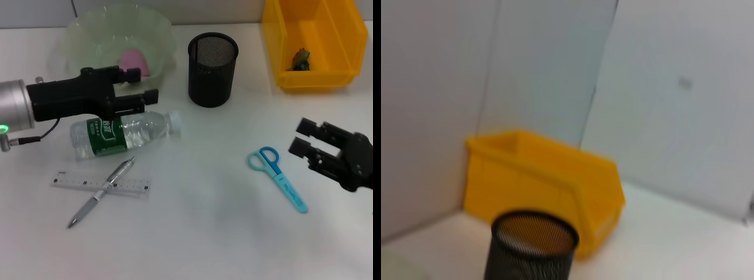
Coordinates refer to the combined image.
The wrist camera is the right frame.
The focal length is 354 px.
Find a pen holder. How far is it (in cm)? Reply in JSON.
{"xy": [532, 244], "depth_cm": 37.4}
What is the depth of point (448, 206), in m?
0.513
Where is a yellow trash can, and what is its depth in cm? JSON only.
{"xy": [544, 187], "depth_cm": 45.9}
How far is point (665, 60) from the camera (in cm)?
77.8
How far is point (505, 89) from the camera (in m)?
0.546
